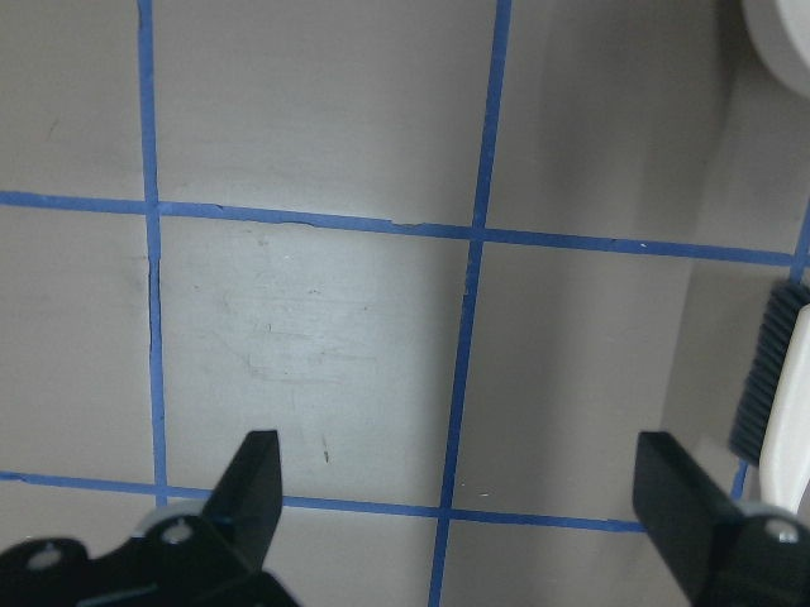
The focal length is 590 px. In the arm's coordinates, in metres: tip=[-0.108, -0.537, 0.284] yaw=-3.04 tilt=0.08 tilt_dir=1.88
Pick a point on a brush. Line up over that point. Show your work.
Brush: at (768, 436)
Where the gripper would land: (432, 244)
Gap right in the picture ≈ 0.239 m
Gap up in the picture ≈ -0.135 m
Picture right, in the arm's axes = (cos(yaw), sin(yaw)) = (cos(-3.04), sin(-3.04)) = (-0.995, -0.101)
Picture up, in the arm's axes = (-sin(yaw), cos(yaw)) = (0.101, -0.995)
Move = gap right · picture right + gap up · picture up = 0.239 · (-0.995, -0.101) + (-0.135) · (0.101, -0.995) = (-0.251, 0.110) m
Goal = tip + move = (-0.108, -0.537) + (-0.251, 0.110) = (-0.359, -0.427) m
Distance to move = √((-0.251)² + 0.110²) = 0.274 m
Lined up already (within 0.02 m)? 0.274 ≥ 0.02, so no
